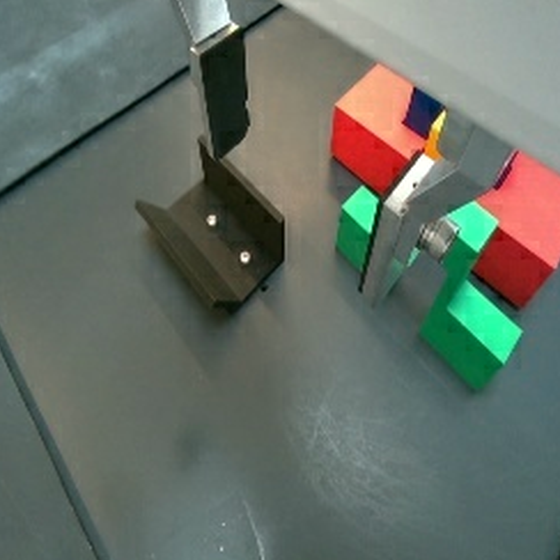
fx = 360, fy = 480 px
Operator: Give the depth of the spot at pixel <473, 492> relative to the camera. Give it in centimeters.
Robot: From where the picture was taken, the spot at pixel <473, 492> is about 27.1cm away.
Operator: Which of the spot at pixel <164, 359> and the spot at pixel <267, 120> is at the greater distance from the camera?
Robot: Of the spot at pixel <164, 359> and the spot at pixel <267, 120>, the one farther from the camera is the spot at pixel <267, 120>.
Operator: Out of the spot at pixel <72, 113> and the spot at pixel <260, 400>, which is closer in?
Robot: Looking at the spot at pixel <72, 113> and the spot at pixel <260, 400>, what sits nearer the lens is the spot at pixel <260, 400>.
Operator: Report the point-to-point distance between the spot at pixel <72, 113> and the spot at pixel <267, 120>. Give it in centimeters.
Robot: The spot at pixel <72, 113> and the spot at pixel <267, 120> sit about 23.5cm from each other.
Operator: Now determine: the spot at pixel <402, 196> or the spot at pixel <244, 529>, which is farther from the camera?
Robot: Of the spot at pixel <402, 196> and the spot at pixel <244, 529>, the one farther from the camera is the spot at pixel <244, 529>.
Operator: So how far is the spot at pixel <473, 492> from the spot at pixel <164, 359>? Give it in centimeters.
Robot: As the crow flies, the spot at pixel <473, 492> to the spot at pixel <164, 359> is 26.2cm.
Operator: Distance of the spot at pixel <402, 196> relative to the spot at pixel <244, 529>? Give it in centimeters.
Robot: As the crow flies, the spot at pixel <244, 529> to the spot at pixel <402, 196> is 22.5cm.
